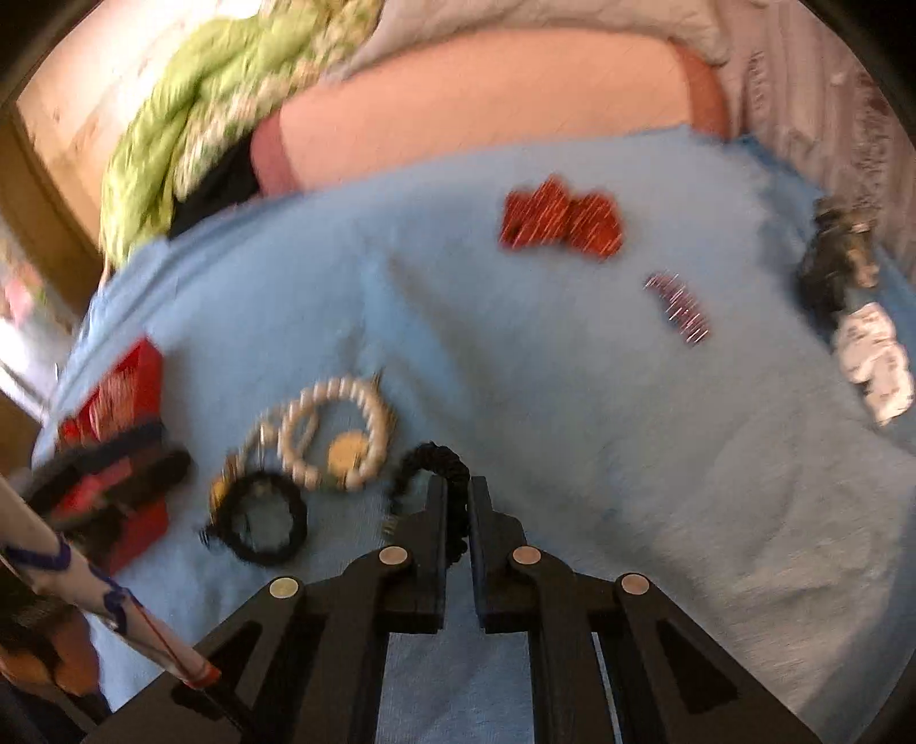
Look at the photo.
Prompt: Working left-to-right across the frame, which of the red patterned bow and the gold pendant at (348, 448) gets handled last, the gold pendant or the red patterned bow?
Response: The red patterned bow

Prompt: Which side of the red patterned bow is the inner side, facing the gold pendant, in the image, right or left?
Response: Left

Prompt: Which has less clearance from the photo's bottom edge, the gold pendant or the red patterned bow?
Response: The gold pendant

